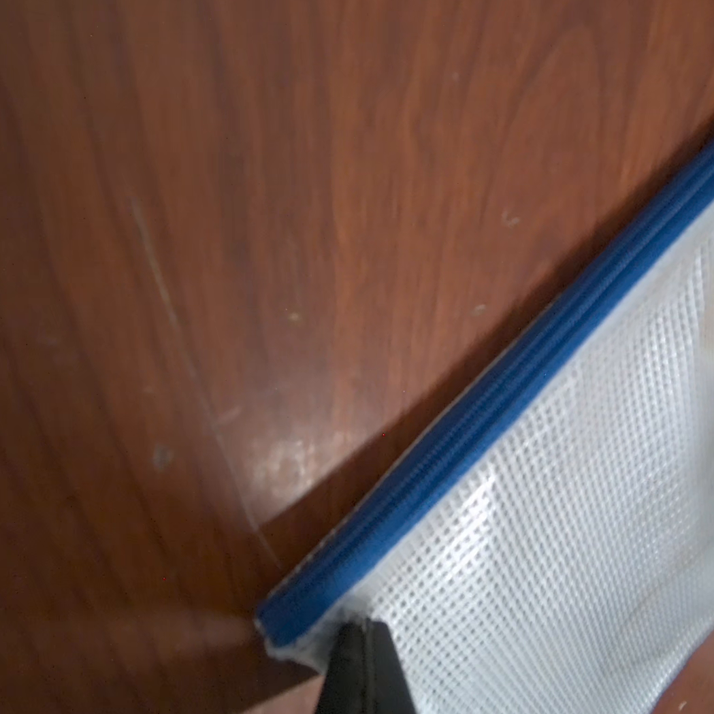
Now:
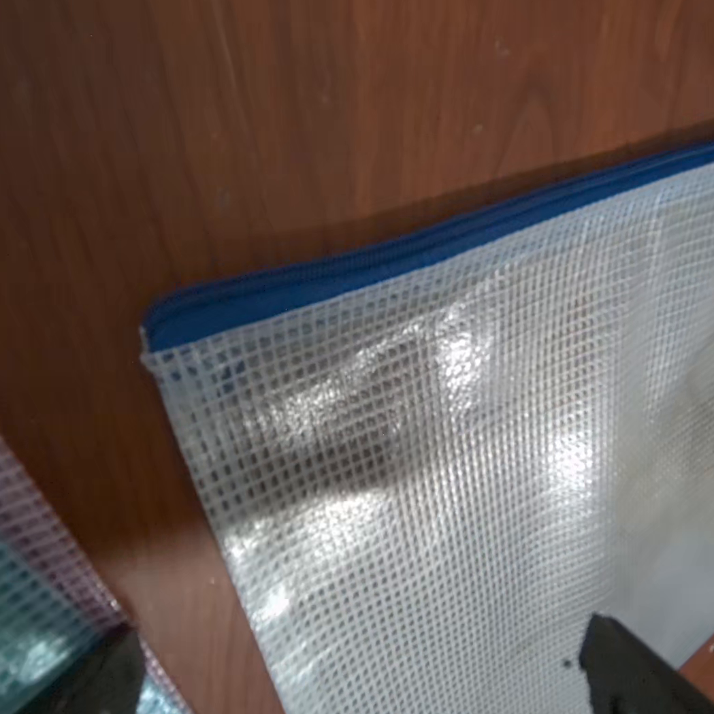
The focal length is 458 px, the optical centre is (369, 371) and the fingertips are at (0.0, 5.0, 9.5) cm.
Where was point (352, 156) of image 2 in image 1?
[328, 371]
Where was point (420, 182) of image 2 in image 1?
[411, 380]
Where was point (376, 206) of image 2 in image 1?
[357, 418]
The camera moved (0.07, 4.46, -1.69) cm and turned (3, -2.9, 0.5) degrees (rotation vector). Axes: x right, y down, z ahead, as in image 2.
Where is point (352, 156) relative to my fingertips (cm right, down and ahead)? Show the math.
In image 1: (328, 371)
Lens distortion: small
Without the rotation = (328, 371) rotated by (-3, 2.9, -0.5) degrees = (351, 395)
Shift in y = 395 - 156 = 239 px
Pixels from centre = 395 - 371 = 24 px
Depth = (focal length * move down - pixels from centre * move ahead) / shift = (458 * 4.46 - 24 * (-1.69)) / 239 = (2042.68 - (-40.56)) / 239 = 2083.24 / 239 = 8.7 cm
Right of the camera ≈ -0.3 cm
Down from the camera ≈ -3.8 cm
Offset = (right, down, depth) - fingertips = (-0.3, -3.8, 8.7) - (0.0, 5.0, 9.5) = (-0.3, -8.8, -0.8) cm
Would closing now pinch that exact spot? no
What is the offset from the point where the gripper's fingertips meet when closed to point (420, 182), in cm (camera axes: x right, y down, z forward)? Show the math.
In image 1: (411, 380)
Lens distortion: small
Without the rotation = (411, 380) rotated by (-3, 2.9, -0.5) degrees = (435, 404)
Shift in y = 404 - 182 = 222 px
Pixels from centre = 404 - 371 = 33 px
Depth = (focal length * move down - pixels from centre * move ahead) / shift = (458 * 4.46 - 33 * (-1.69)) / 222 = (2042.68 - (-55.77)) / 222 = 2098.45 / 222 = 9.5 cm
Right of the camera ≈ 1.1 cm
Down from the camera ≈ -3.7 cm
Offset = (right, down, depth) - fingertips = (1.1, -3.7, 9.5) - (0.0, 5.0, 9.5) = (1.1, -8.7, 0.0) cm
Would closing now pinch that exact spot? no
